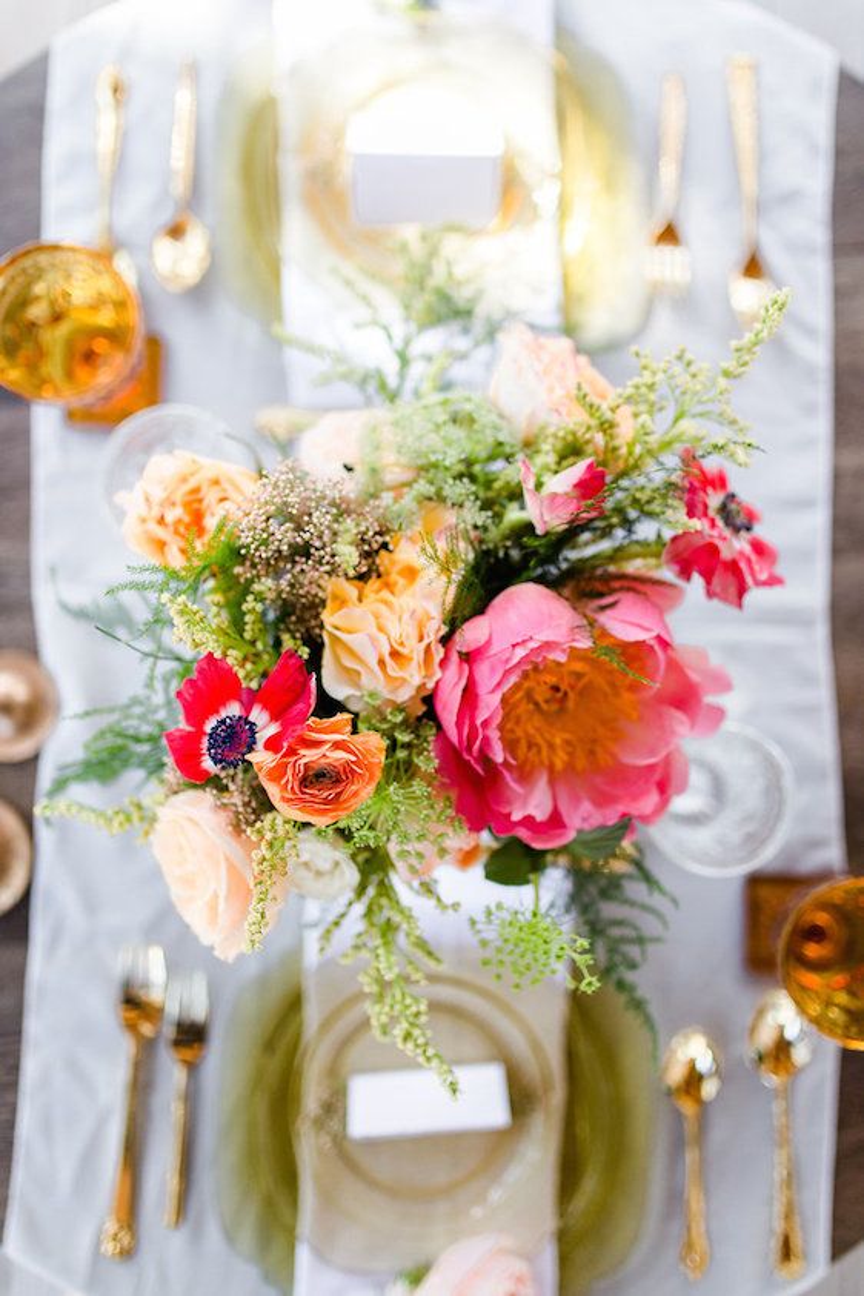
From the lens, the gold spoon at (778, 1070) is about 99 centimeters away.
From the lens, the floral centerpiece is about 72 centimeters away.
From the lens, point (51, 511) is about 101 centimeters away.
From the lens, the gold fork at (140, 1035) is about 98 centimeters away.
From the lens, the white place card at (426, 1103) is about 96 centimeters away.
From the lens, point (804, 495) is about 103 centimeters away.
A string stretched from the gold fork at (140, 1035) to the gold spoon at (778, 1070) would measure 41 centimeters.
